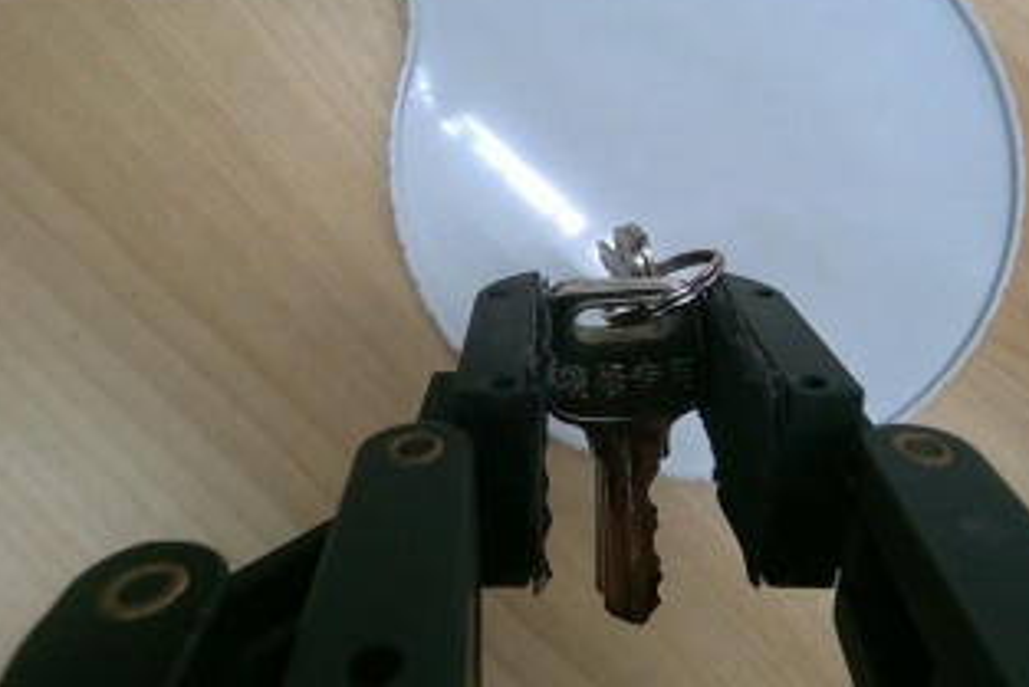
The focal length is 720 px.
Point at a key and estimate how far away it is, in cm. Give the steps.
Position in the image: (626, 389)
Endpoints: (618, 615), (629, 280)
Size in the image = sqrt((629 - 618)**2 + (615 - 280)**2) = 335 px
Real size ~ 4.8 cm
Distance from the camera = focal length * real size / size in the image = 720 * 4.8 / 335 = 10.3 cm
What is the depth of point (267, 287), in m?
0.193
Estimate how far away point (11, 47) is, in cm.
19.9
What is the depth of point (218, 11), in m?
0.202
